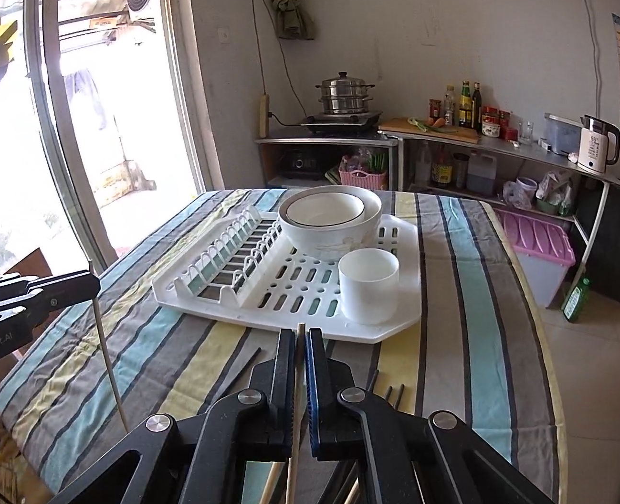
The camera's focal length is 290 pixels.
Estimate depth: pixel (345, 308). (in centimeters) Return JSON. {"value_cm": 33.3}
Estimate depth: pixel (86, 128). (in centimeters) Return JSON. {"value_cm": 191.6}
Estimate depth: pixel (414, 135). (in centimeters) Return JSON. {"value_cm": 111.9}
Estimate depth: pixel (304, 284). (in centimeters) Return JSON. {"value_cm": 40.3}
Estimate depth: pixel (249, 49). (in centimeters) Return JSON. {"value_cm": 124.0}
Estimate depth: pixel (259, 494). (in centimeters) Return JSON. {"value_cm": 17.9}
